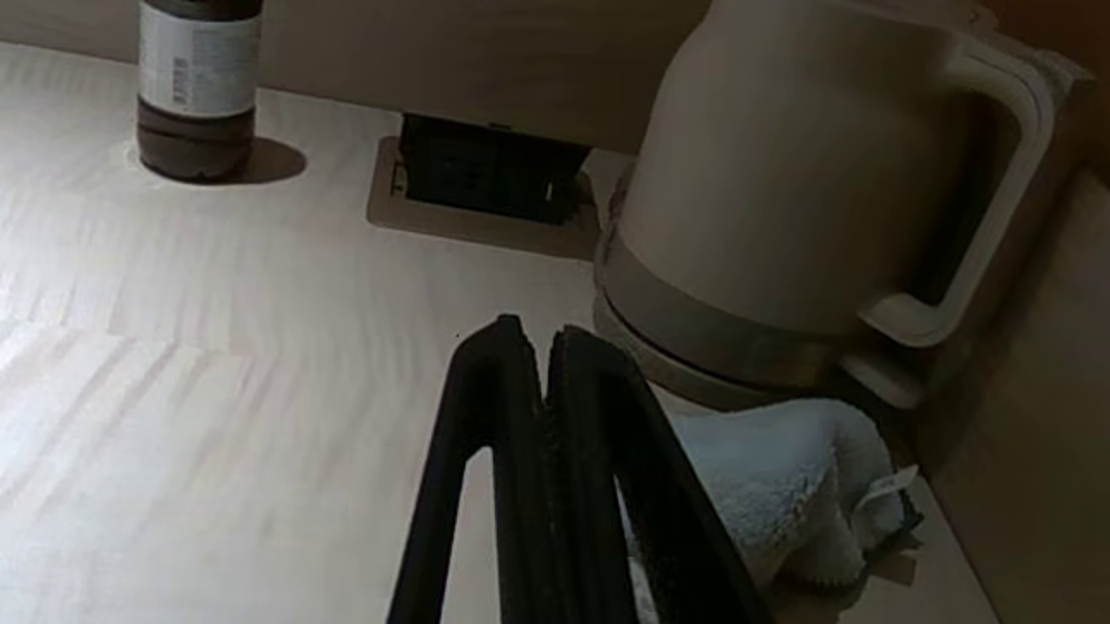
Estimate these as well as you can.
I want to know how far the white tag at column 195, row 55 is from the camera.

about 56.9 cm

Compared to 3 cm, is the white tag at column 195, row 55 wider? Reply YES or NO.

YES

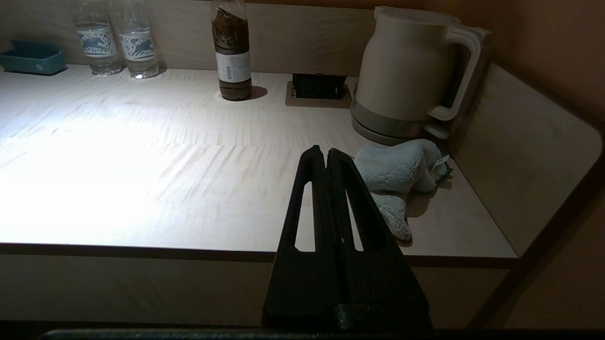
I want to know how far the pale blue terry cloth is from the camera.

about 35.0 cm

